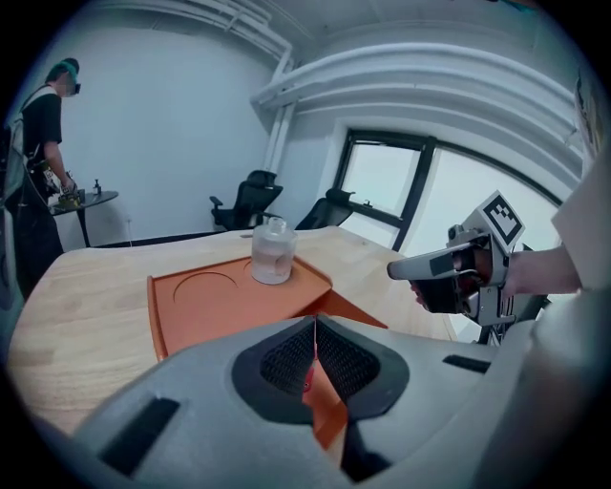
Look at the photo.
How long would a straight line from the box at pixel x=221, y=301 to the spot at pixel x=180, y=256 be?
0.27 m.
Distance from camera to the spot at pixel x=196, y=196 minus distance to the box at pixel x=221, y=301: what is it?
1.35 m.
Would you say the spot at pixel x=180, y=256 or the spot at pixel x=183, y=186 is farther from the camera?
The spot at pixel x=183, y=186.
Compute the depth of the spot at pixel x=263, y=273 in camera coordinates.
0.20 m.
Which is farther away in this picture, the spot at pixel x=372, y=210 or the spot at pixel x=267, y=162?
The spot at pixel x=267, y=162.
